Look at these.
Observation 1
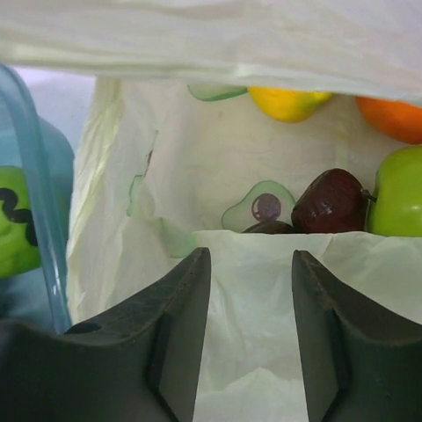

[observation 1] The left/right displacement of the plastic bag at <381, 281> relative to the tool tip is seven centimetres right.
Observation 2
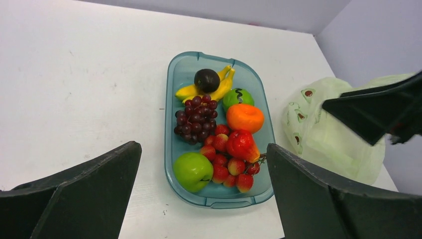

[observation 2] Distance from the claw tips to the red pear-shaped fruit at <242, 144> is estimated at twenty-nine centimetres.
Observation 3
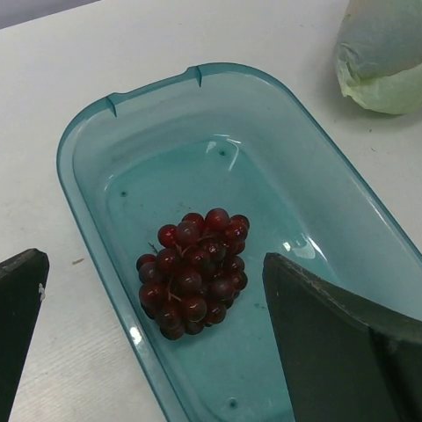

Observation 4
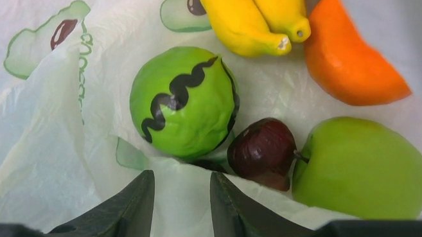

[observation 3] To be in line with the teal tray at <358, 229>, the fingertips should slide nineteen centimetres right.
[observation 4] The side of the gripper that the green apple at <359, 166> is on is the right.
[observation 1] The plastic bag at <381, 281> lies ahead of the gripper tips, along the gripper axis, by two centimetres.
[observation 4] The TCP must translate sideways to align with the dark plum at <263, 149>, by six centimetres right.
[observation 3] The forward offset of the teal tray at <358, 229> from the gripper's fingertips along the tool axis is fourteen centimetres.
